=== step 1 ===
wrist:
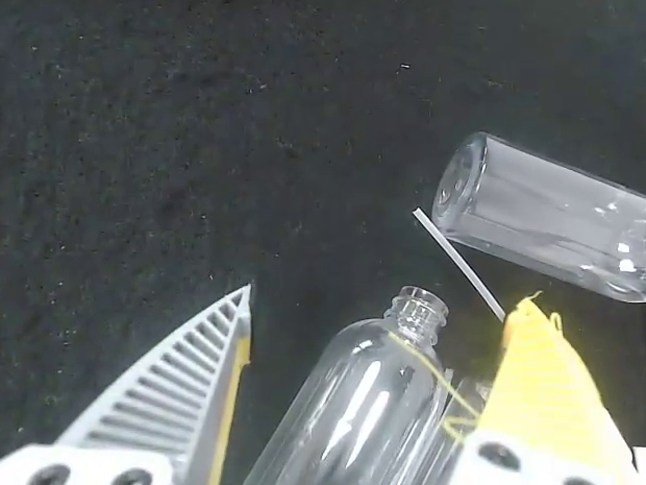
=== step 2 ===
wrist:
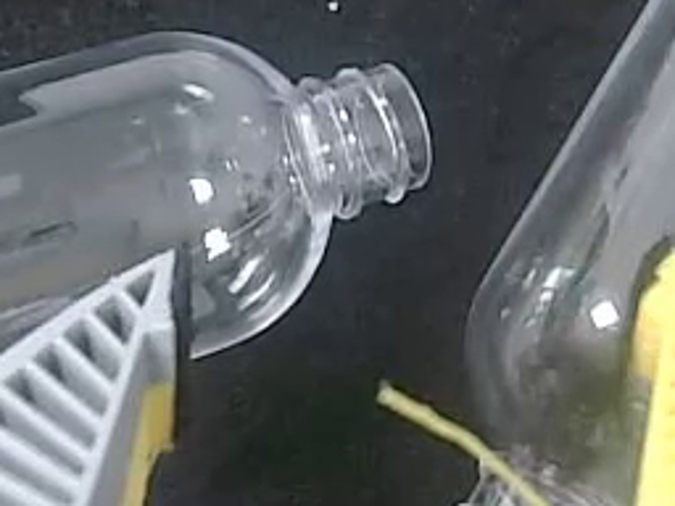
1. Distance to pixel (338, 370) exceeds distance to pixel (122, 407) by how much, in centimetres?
7.1
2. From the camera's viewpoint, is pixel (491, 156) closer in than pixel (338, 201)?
No
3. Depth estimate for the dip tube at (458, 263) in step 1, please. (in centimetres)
19.3
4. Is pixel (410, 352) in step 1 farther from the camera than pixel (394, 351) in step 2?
No
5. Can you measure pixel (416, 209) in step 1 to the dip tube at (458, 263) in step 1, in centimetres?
2.8
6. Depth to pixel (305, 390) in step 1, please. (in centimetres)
15.6
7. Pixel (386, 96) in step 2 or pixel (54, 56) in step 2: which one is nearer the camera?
pixel (386, 96) in step 2
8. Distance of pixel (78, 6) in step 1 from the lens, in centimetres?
20.4
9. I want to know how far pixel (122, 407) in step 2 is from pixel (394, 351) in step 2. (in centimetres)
7.8
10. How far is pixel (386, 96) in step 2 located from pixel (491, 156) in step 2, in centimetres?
3.9
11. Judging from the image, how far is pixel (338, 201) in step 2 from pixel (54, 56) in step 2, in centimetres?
6.0
